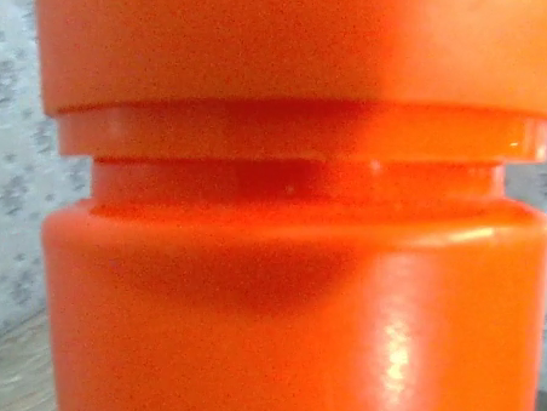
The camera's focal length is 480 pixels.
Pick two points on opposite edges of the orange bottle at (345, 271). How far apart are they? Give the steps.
True span ≈ 5.4 cm
Endpoints: (47, 271), (545, 271)
Span in pixels = 545 − 47 = 498 px
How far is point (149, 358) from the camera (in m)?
0.046
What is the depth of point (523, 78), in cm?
4.5
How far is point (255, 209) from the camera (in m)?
0.044
